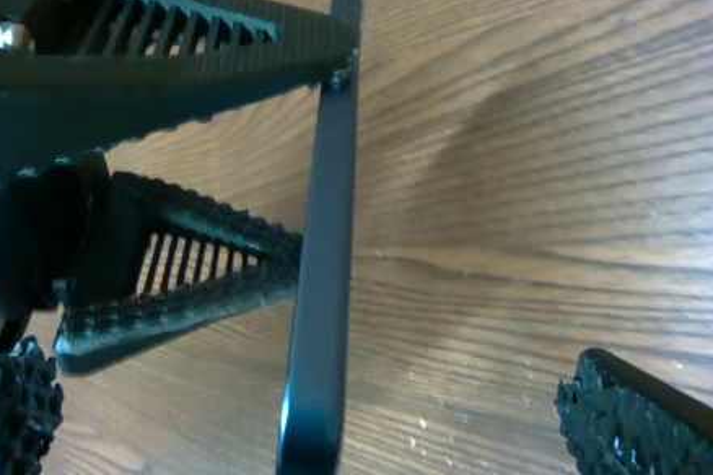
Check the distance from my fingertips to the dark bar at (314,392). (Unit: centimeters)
2.5 cm
